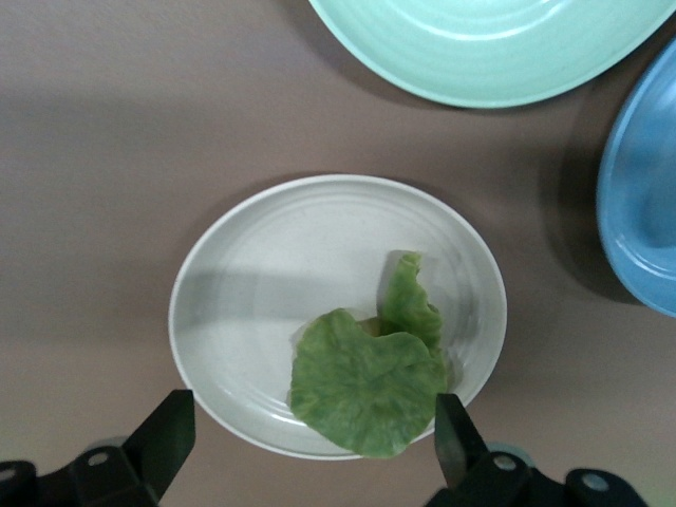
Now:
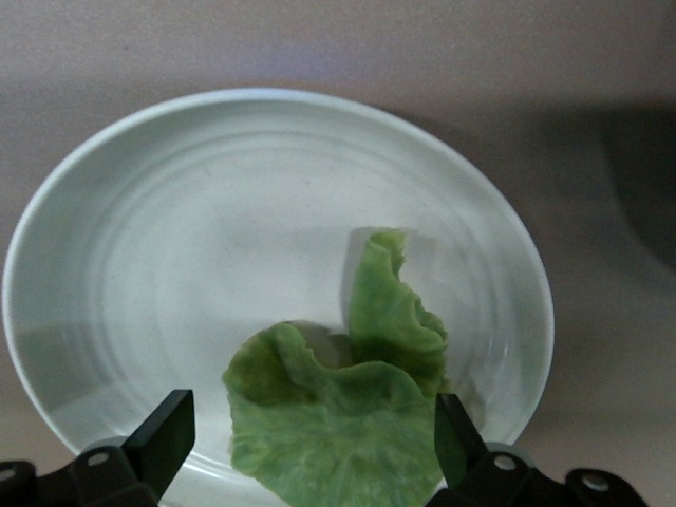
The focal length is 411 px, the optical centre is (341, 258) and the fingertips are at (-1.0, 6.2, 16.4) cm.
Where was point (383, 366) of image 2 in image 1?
[405, 335]
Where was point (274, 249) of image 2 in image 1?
[338, 261]
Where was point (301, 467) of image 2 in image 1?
[337, 412]
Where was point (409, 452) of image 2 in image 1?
[412, 399]
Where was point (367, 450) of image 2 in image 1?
[382, 399]
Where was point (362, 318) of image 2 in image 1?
[392, 306]
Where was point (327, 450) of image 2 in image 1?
[356, 400]
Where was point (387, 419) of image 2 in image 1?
[400, 375]
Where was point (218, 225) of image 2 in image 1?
[305, 245]
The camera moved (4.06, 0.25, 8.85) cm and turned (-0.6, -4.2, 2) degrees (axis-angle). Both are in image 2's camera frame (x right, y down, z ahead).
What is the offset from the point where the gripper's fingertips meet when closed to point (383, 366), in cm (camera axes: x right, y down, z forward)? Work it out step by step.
Same point in image 1: (405, 335)
Lens distortion: small
Without the rotation = (405, 335) rotated by (0.6, 4.2, -2) degrees = (439, 329)
Disparity in x = 439 - 383 = 56 px
Pixels from centre = 439 - 341 = 98 px
Depth = (focal length * move right - pixels from centre * move ahead) / disparity = (411 * 4.06 - 98 * 8.85) / 56 = (1668.66 - 867.3) / 56 = 801.36 / 56 = 14.3 cm
Right of the camera = (x - centre x) * depth / focal length = (383 - 341) * 14.3 / 411 = 1.5 cm
Down from the camera = (y - centre y) * depth / focal length = (366 - 258) * 14.3 / 411 = 3.8 cm
Offset = (right, down, depth) - fingertips = (1.5, 3.8, 14.3) - (-1.0, 6.2, 16.4) = (2.5, -2.4, -2.1) cm
If I closed now, would that point be between the fingertips? no
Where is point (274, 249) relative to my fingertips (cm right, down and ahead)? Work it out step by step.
Same point in image 1: (338, 261)
Lens distortion: small
Without the rotation = (338, 261) rotated by (0.6, 4.2, -2) degrees = (368, 256)
Disparity in x = 368 - 274 = 94 px
Pixels from centre = 368 - 341 = 27 px
Depth = (focal length * move right - pixels from centre * move ahead) / disparity = (411 * 4.06 - 27 * 8.85) / 94 = (1668.66 - 238.95) / 94 = 1429.71 / 94 = 15.2 cm
Right of the camera = (x - centre x) * depth / focal length = (274 - 341) * 15.2 / 411 = -2.5 cm
Down from the camera = (y - centre y) * depth / focal length = (249 - 258) * 15.2 / 411 = -0.3 cm
Offset = (right, down, depth) - fingertips = (-2.5, -0.3, 15.2) - (-1.0, 6.2, 16.4) = (-1.5, -6.5, -1.2) cm
If I closed now, would that point be between the fingertips? no
